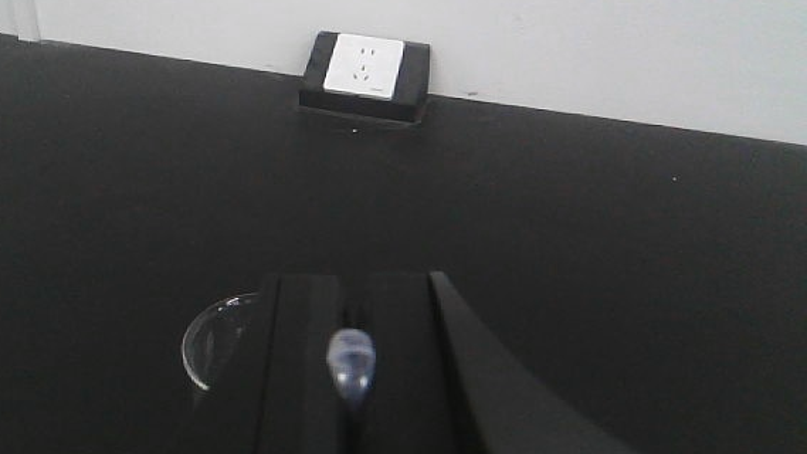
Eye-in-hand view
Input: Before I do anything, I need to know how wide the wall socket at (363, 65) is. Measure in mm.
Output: 84
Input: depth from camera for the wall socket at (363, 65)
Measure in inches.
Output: 33.1
